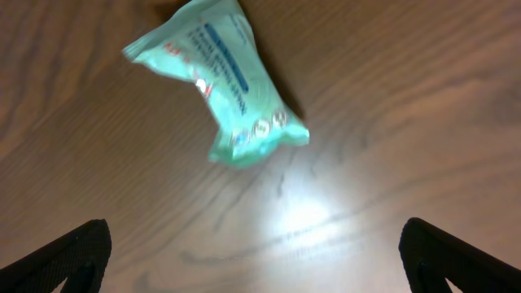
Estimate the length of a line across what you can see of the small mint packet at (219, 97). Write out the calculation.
True span ≈ 11.8 cm
Opposite edges: (174, 15), (255, 163)
Span in pixels = sqrt((255 - 174)^2 + (163 - 15)^2) = 169 px
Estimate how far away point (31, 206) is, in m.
0.273
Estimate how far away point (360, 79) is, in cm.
20.4
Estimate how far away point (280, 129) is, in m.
0.190
